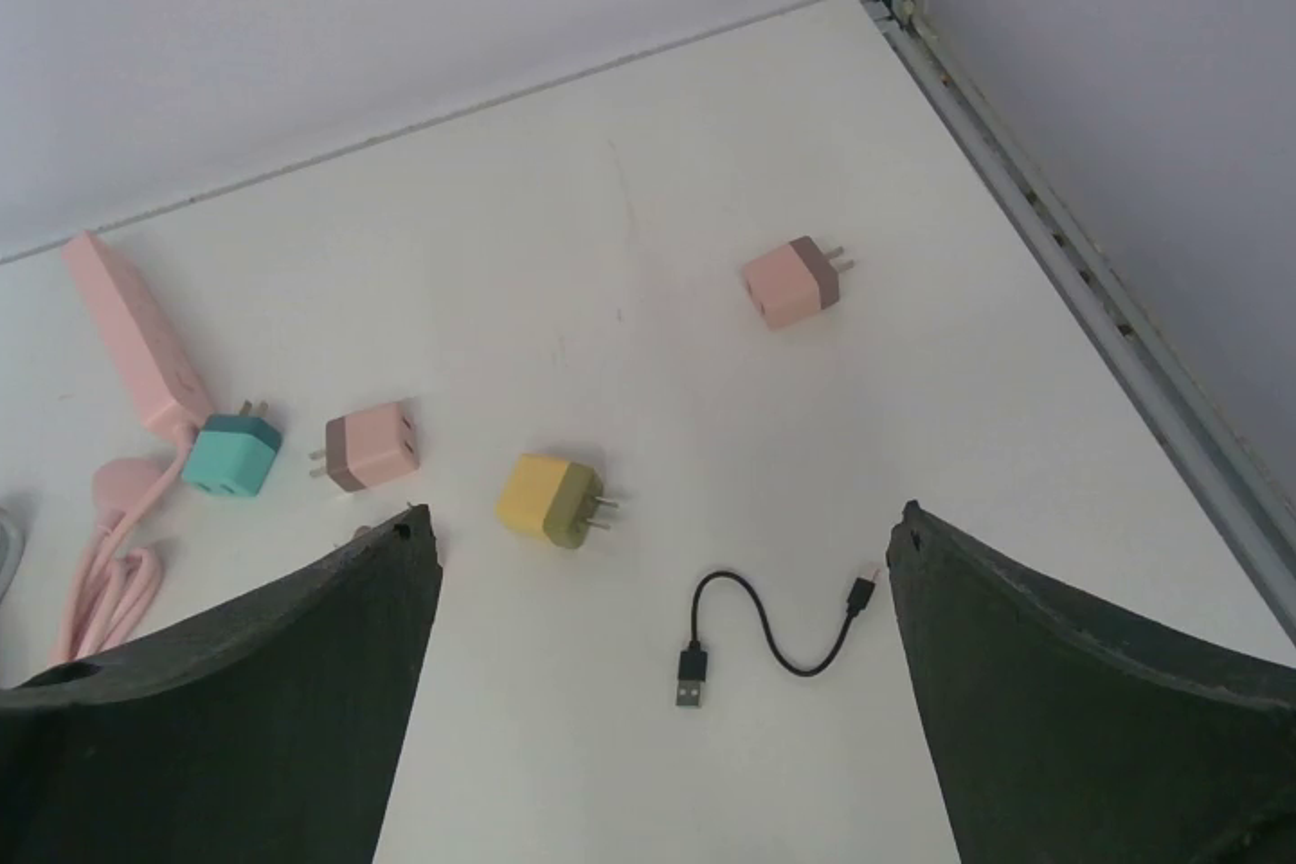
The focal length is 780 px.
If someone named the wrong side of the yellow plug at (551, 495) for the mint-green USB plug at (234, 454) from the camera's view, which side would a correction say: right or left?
left
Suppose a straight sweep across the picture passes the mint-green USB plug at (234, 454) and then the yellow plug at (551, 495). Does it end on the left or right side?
right
